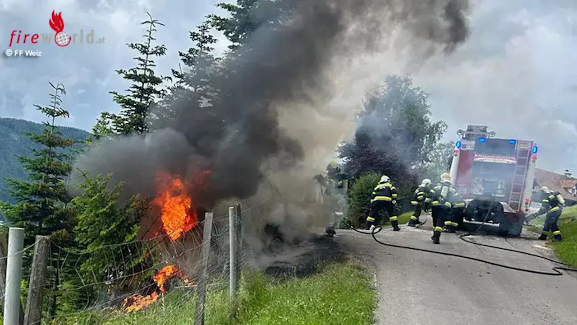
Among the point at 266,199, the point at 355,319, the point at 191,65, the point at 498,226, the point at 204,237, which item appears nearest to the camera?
the point at 204,237

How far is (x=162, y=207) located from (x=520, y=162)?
9500mm

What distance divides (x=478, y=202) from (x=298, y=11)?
708cm

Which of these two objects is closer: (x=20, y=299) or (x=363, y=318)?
(x=20, y=299)

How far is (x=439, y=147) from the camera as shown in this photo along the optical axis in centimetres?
3072

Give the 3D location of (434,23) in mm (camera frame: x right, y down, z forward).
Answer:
(3489, -3327, 11289)

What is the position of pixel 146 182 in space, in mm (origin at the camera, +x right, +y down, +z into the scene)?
(-2993, 414, 9961)

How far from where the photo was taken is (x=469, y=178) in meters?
13.2

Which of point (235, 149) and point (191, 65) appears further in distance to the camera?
point (191, 65)

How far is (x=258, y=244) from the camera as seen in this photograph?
31.7ft

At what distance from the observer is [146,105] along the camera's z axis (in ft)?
74.2

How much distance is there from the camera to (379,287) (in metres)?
7.09

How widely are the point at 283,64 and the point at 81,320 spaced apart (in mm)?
8293

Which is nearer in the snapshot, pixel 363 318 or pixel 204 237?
pixel 204 237

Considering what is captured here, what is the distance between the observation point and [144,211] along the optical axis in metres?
9.30

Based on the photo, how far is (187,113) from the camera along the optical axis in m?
11.9

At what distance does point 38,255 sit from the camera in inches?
111

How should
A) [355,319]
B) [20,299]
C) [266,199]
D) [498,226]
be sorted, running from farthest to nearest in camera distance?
[498,226]
[266,199]
[355,319]
[20,299]

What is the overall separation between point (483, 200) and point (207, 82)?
27.0 ft

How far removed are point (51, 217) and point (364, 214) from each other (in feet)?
42.7

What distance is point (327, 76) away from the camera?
12.3 m

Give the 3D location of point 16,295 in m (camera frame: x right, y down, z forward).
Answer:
(-1.59, 0.78, 2.75)

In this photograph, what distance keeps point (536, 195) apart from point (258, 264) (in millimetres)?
8989
